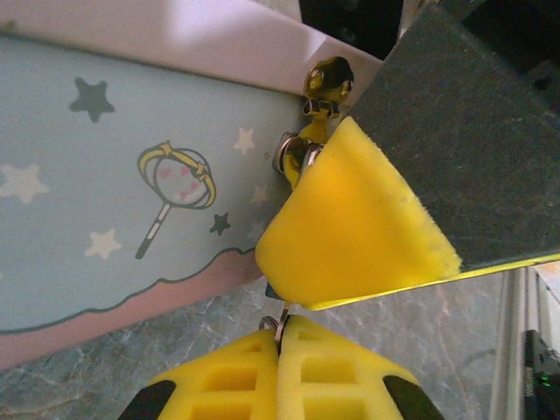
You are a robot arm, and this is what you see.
Guess how far the spot at pixel (x=359, y=119) is from the lens. Give it in mm. Reply in plain English.
Answer:
It's about 70 mm away.
Farther one, the spot at pixel (x=355, y=16) or the spot at pixel (x=456, y=327)? Reply in plain English.
Answer:
It's the spot at pixel (x=456, y=327).
the spot at pixel (x=416, y=129) further than 40 mm from cam
(Y/N)
Answer:
Y
Find the distance between the spot at pixel (x=144, y=88) and the camera. Give it in mm. Reply in plain English.
Answer:
Somewhere near 65 mm.
What's the distance to the spot at pixel (x=88, y=360) from the camera position? Give it in mm. Reply in plain English.
Answer:
Its depth is about 135 mm.
Can you estimate how far the spot at pixel (x=456, y=327) is from the spot at pixel (x=122, y=217)? Give it in mm. Reply in plain English.
Answer:
Straight line: 350 mm.
depth from camera for the spot at pixel (x=122, y=217)
Give it in mm. Reply in plain English.
Answer:
I'd say 67 mm.
